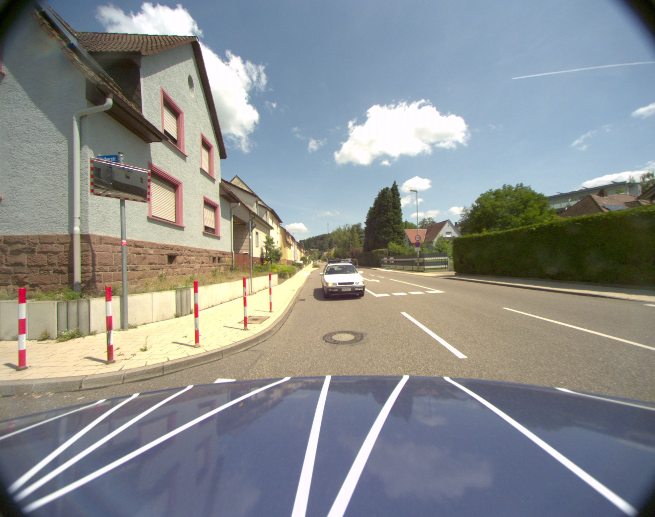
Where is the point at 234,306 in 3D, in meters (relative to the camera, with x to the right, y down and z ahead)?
(-3.25, 1.57, 7.92)

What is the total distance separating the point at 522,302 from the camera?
758 cm

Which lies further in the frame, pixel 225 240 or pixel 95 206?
pixel 225 240

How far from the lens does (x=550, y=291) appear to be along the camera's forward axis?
29.0 feet

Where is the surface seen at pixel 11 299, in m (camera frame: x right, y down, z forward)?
(-6.81, 0.81, 4.94)

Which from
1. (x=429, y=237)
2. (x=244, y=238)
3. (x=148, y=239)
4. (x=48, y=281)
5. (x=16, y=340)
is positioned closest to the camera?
(x=16, y=340)

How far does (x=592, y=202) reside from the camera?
28829 mm

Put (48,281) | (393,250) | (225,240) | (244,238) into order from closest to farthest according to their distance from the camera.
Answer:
(48,281)
(225,240)
(244,238)
(393,250)

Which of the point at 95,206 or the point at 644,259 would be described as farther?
the point at 644,259

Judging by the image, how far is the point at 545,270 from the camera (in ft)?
33.9

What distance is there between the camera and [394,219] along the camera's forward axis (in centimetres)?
3853

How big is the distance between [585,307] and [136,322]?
1166cm

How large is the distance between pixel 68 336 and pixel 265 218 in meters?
20.9

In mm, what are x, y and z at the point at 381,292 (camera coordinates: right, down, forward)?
(2497, 1508, 10953)

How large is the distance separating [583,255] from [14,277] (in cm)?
1724

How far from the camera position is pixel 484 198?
169 feet

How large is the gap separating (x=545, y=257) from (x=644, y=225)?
10.1ft

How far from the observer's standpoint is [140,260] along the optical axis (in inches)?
263

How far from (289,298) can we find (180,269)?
4283 millimetres

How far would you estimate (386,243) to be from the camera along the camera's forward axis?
38.5 meters

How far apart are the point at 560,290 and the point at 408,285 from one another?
19.8ft

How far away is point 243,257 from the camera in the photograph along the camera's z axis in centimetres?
1645

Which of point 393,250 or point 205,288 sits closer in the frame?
point 205,288
